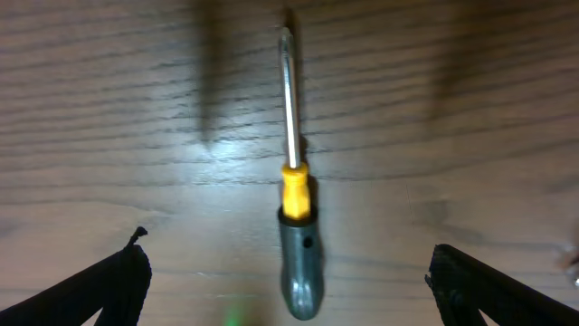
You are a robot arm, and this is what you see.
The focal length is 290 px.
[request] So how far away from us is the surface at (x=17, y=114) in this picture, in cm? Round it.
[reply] 12 centimeters
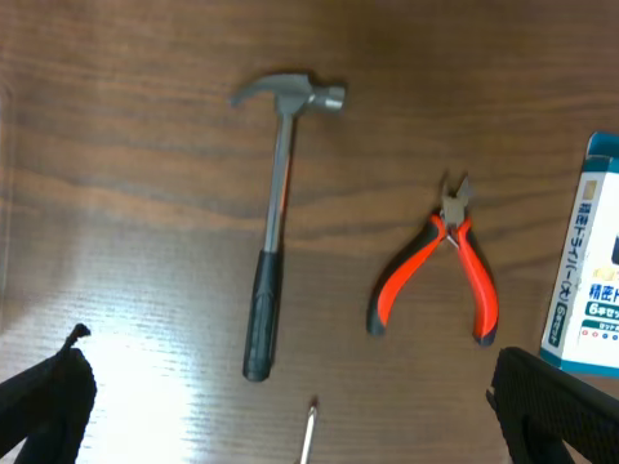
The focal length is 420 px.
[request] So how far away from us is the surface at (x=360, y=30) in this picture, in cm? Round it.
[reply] 25 centimeters
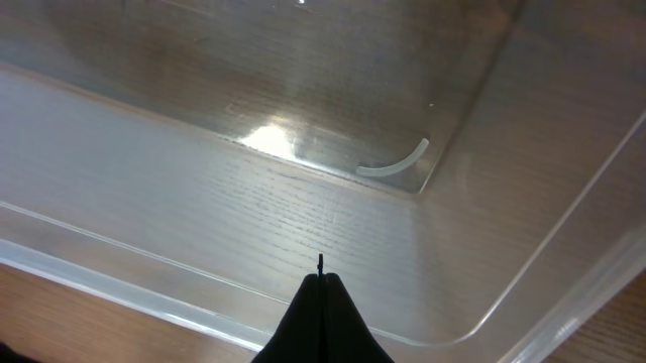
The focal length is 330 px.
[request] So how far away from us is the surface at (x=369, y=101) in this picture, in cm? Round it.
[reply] 16 centimeters
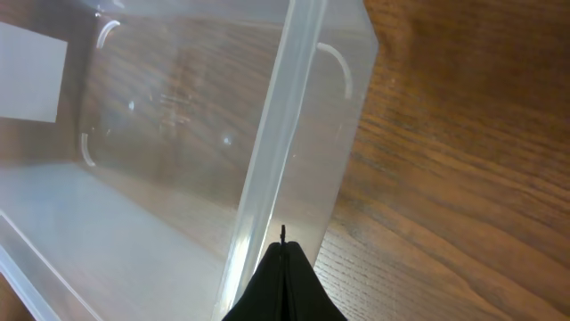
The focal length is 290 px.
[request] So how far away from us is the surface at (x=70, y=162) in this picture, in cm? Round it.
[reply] 32 centimeters
